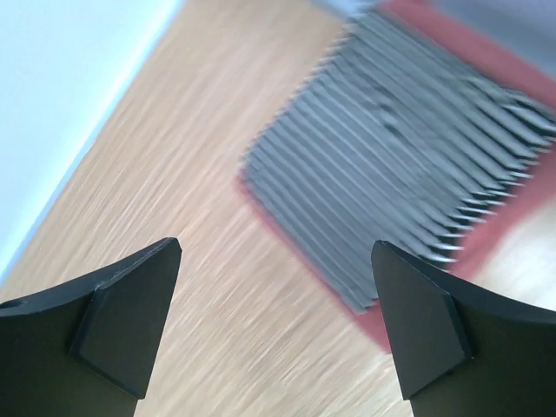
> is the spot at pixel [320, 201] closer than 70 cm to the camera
Yes.
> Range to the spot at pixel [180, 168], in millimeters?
427
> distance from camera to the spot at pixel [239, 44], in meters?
0.410
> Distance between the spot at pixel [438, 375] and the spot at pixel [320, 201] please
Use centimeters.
22.0
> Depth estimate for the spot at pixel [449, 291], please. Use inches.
3.5
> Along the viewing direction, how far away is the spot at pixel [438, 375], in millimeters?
88
